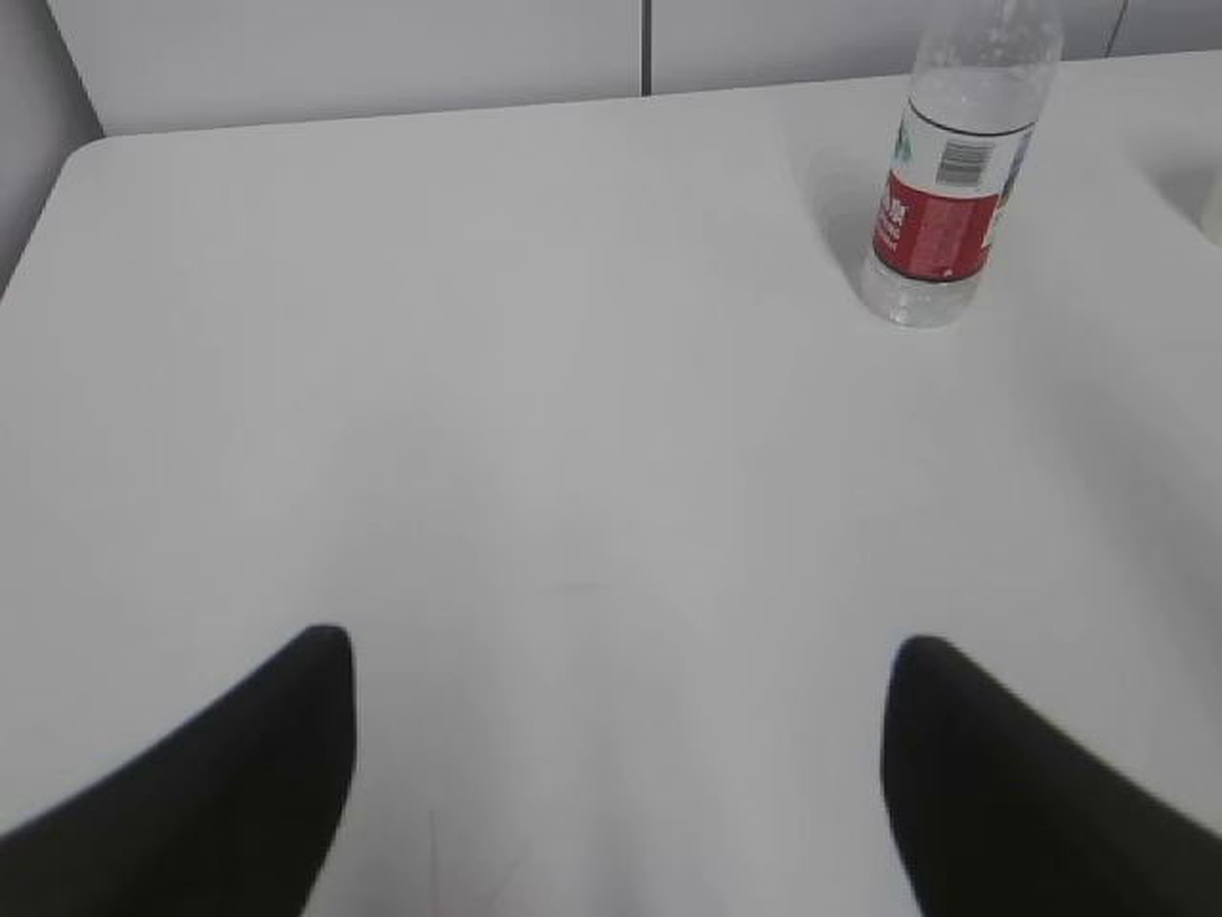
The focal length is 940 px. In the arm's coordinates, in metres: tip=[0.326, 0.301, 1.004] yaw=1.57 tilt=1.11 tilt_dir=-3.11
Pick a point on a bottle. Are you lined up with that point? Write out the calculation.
Bottle: at (990, 52)
Spot straight below the gripper: below the picture
Offset right in the picture ≈ 0.152 m
Offset up in the picture ≈ 0.344 m
Picture right, in the arm's axes = (cos(yaw), sin(yaw)) = (cos(1.57), sin(1.57)) = (0.001, 1.000)
Picture up, in the arm's axes = (-sin(yaw), cos(yaw)) = (-1.000, 0.001)
Move = offset right · picture right + offset up · picture up = 0.152 · (0.001, 1.000) + 0.344 · (-1.000, 0.001) = (-0.344, 0.152) m
New position = tip + move = (0.326, 0.301) + (-0.344, 0.152) = (-0.018, 0.453) m
Length of the move = √((-0.344)² + 0.152²) = 0.376 m
Lined up (within 0.02 m)? 0.376 ≥ 0.02, so no
